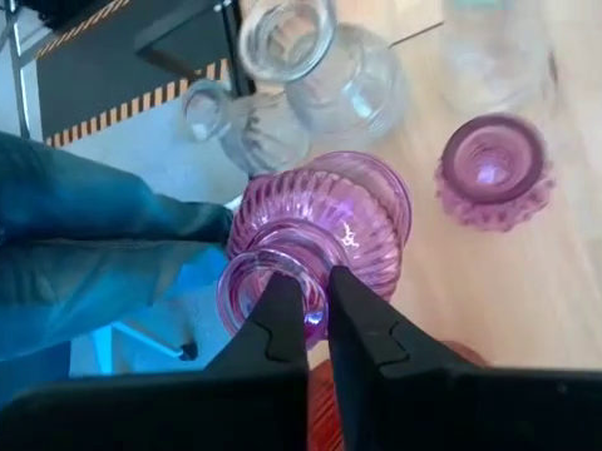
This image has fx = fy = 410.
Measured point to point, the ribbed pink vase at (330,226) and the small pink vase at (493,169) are 9.2 cm apart.
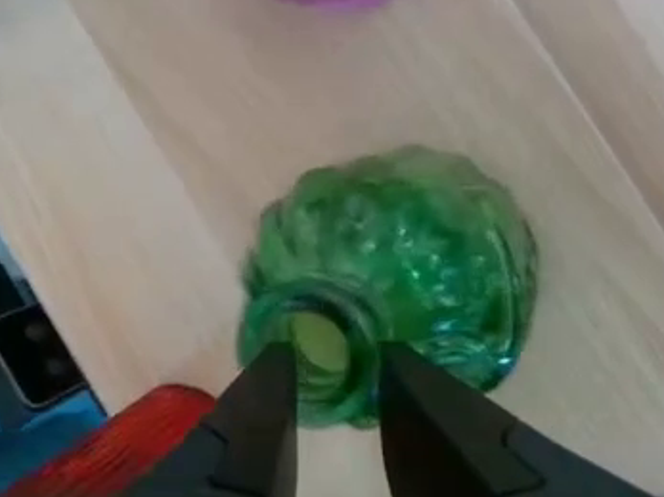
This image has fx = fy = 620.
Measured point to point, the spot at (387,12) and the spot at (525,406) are 11.6 cm apart.
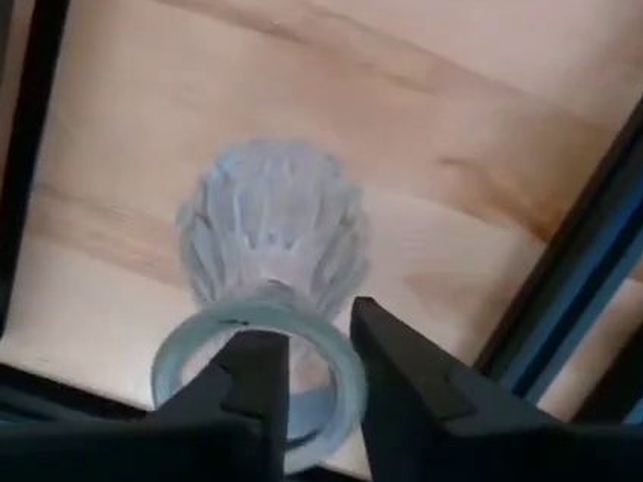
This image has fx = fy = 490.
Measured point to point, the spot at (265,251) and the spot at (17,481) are 8.9 cm apart.
